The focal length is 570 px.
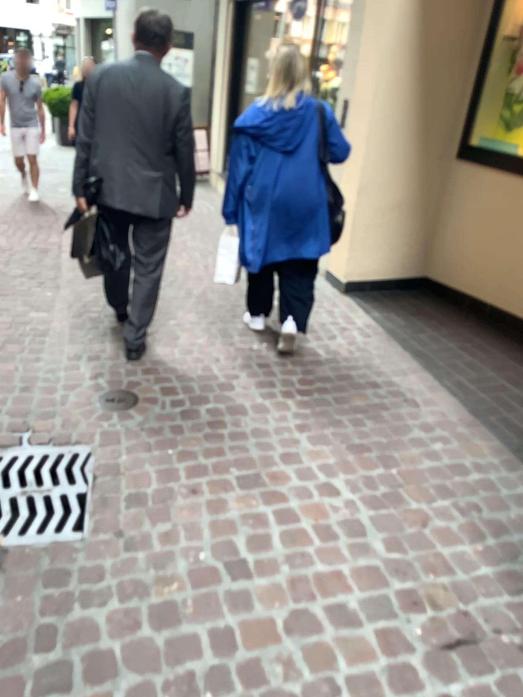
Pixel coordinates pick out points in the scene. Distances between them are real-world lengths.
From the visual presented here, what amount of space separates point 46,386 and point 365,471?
1521 mm

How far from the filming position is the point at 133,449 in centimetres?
231

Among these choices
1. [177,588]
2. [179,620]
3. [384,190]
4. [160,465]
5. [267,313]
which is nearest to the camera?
[179,620]

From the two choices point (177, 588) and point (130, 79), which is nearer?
point (177, 588)

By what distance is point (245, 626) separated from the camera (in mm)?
1563

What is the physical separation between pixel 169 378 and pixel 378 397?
3.44 feet

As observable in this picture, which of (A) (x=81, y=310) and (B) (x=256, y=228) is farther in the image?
(A) (x=81, y=310)

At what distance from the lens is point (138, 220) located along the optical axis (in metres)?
2.88

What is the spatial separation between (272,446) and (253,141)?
1.52m

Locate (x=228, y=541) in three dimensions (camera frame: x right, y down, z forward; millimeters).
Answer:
(-103, 653, 1864)

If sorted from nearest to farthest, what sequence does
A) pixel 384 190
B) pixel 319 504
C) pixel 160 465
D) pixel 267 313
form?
1. pixel 319 504
2. pixel 160 465
3. pixel 267 313
4. pixel 384 190

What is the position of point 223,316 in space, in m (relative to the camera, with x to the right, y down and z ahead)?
(-0.24, -0.16, 3.73)

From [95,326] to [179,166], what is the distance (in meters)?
1.16

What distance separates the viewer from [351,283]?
4422 mm

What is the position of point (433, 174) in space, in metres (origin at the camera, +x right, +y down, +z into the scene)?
(1.27, -1.23, 4.23)

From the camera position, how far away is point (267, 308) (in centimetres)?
353

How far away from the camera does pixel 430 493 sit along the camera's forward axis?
2.16 meters

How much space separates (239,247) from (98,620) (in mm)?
1998

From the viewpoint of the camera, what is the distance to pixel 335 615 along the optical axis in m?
1.61

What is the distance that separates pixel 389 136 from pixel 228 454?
2.75 meters

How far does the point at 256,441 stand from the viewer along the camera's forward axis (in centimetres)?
243

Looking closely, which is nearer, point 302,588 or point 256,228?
point 302,588

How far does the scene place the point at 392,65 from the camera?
12.7 ft
